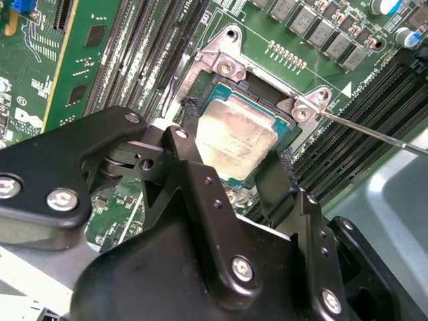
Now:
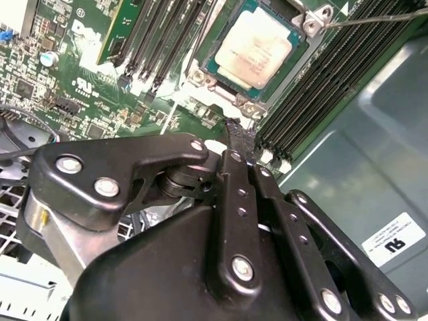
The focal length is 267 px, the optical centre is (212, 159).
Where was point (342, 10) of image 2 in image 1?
[343, 91]
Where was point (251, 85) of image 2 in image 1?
[230, 176]
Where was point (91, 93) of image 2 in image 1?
hidden
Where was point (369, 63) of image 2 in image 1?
[380, 149]
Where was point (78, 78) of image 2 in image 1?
hidden
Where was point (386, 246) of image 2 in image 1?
out of view
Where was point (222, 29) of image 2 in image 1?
[190, 116]
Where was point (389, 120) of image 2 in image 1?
[403, 234]
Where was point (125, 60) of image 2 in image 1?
hidden
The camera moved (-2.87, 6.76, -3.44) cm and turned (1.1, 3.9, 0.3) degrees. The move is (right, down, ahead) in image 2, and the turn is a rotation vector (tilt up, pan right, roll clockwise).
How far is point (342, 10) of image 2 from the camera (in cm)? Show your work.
Same point in image 1: (343, 91)
Lens distortion: small
Without the rotation = (343, 91) rotated by (-1.1, -3.9, -0.3) degrees = (320, 98)
Parallax in y = 98 - 10 = 88 px
Pixels from centre = 98 - 159 = -61 px
Depth = (focal length * move down - pixels from centre * move ahead) / parallax = (267 * 6.76 - (-61) * (-3.44)) / 88 = (1804.92 - 209.84) / 88 = 1595.08 / 88 = 18.1 cm
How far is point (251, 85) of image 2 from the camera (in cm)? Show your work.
Same point in image 1: (230, 176)
Lens distortion: small
Without the rotation = (230, 176) rotated by (-1.1, -3.9, -0.3) degrees = (212, 181)
Parallax in y = 181 - 85 = 96 px
Pixels from centre = 181 - 159 = 22 px
Depth = (focal length * move down - pixels from centre * move ahead) / parallax = (267 * 6.76 - 22 * (-3.44)) / 96 = (1804.92 - (-75.68)) / 96 = 1880.6 / 96 = 19.6 cm
